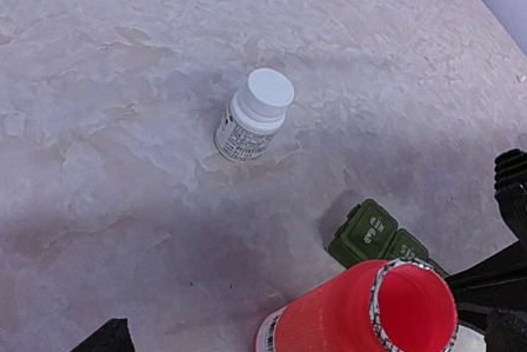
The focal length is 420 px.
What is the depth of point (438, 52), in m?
0.49
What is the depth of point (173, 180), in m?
0.24
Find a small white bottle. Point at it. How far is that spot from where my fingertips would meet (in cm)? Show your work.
Where the fingertips would meet: at (309, 344), depth ≈ 9.4 cm
Small white bottle: at (254, 113), depth ≈ 23.1 cm
Forward = object depth − fingertip depth = 23.1 − 9.4 = 13.7 cm
Right of the fingertips ≈ -2.9 cm
Down from the fingertips ≈ -6.5 cm
Distance = √(forward² + right² + down²) = √(13.7² + (-2.9)² + (-6.5)²) = 15.4 cm
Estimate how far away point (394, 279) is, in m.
0.14
